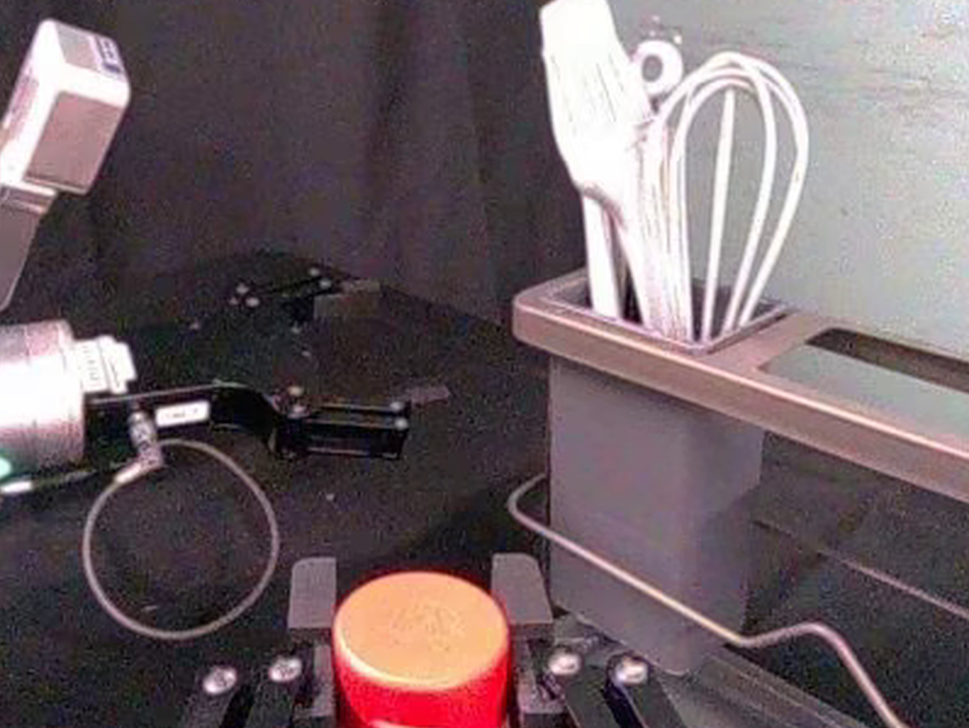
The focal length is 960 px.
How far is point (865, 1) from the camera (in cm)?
74.8
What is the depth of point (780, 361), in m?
0.276
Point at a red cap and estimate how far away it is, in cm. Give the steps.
Pixel: (422, 673)
Opposite edges: (334, 680), (510, 680)
Apparent size = 510 - 334 = 176 px
True size: about 2.5 cm
Distance = focal length * true size / apparent size = 960 * 2.5 / 176 = 13.6 cm
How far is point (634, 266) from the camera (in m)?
0.310
